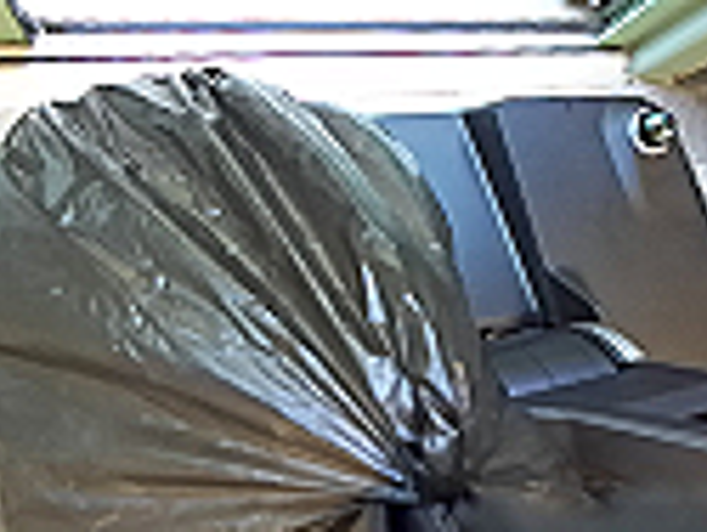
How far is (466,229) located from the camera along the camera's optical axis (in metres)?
0.56

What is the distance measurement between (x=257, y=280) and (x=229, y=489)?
59 mm

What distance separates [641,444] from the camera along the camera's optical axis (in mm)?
243

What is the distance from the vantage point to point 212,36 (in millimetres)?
780

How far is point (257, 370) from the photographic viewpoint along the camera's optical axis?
0.13m

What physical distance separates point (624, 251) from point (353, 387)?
51.7cm

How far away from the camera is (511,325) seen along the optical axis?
0.53 metres

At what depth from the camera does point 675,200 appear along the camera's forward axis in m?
0.60

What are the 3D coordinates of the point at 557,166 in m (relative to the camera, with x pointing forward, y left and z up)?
(0.570, -0.221, 0.108)

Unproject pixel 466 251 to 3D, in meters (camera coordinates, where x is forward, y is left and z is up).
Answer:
(0.548, -0.119, 0.015)

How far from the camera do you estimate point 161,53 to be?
767 mm

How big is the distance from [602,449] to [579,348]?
17.3cm

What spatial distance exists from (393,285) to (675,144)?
0.62 metres

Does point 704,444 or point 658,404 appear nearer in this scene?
point 704,444

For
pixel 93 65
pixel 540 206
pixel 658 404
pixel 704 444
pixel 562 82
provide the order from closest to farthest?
pixel 704 444 < pixel 658 404 < pixel 540 206 < pixel 93 65 < pixel 562 82

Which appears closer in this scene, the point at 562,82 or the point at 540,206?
the point at 540,206

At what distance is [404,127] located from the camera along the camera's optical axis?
0.60 meters
